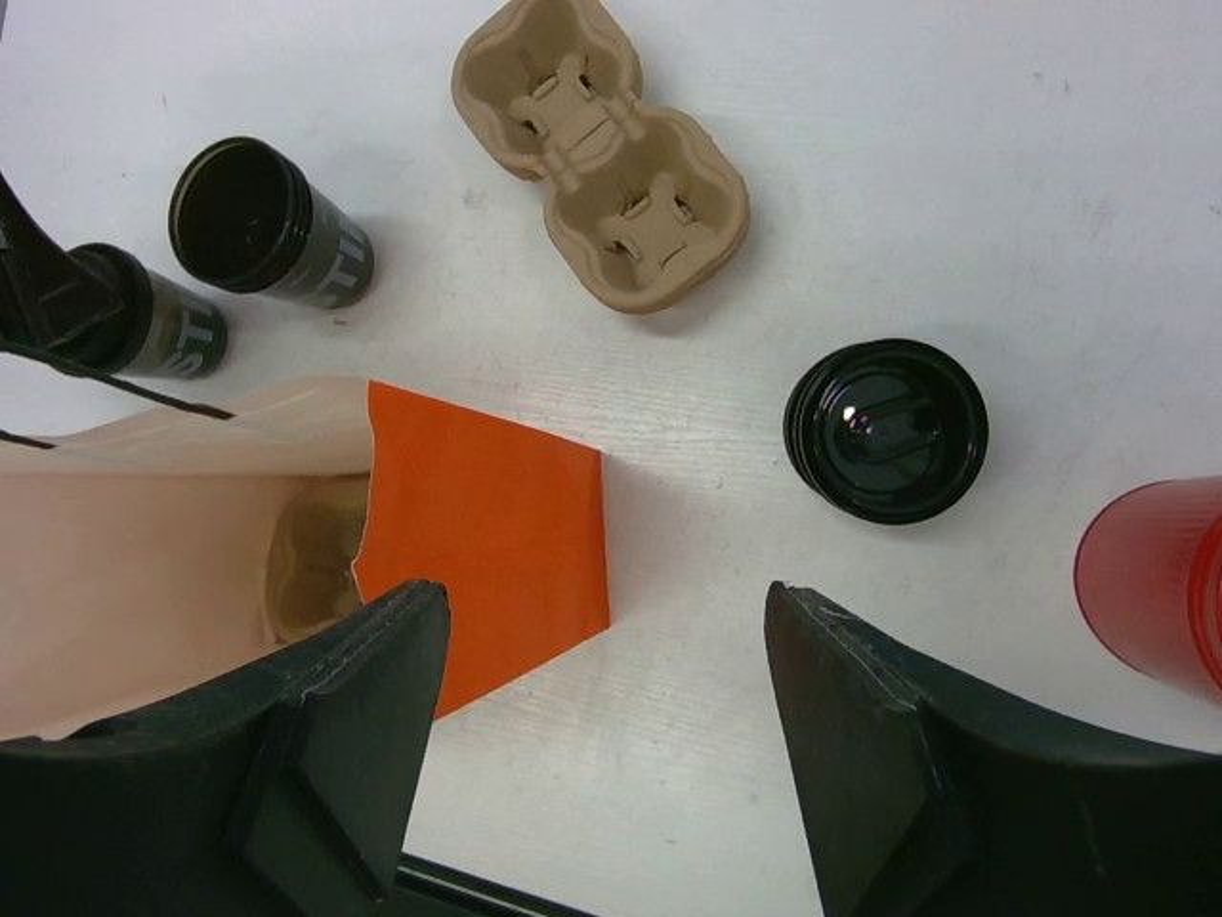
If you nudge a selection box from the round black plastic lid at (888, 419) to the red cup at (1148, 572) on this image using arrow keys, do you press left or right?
right
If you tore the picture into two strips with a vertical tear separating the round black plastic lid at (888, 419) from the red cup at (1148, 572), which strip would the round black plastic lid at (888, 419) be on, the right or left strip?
left
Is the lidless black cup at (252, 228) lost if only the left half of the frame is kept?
no
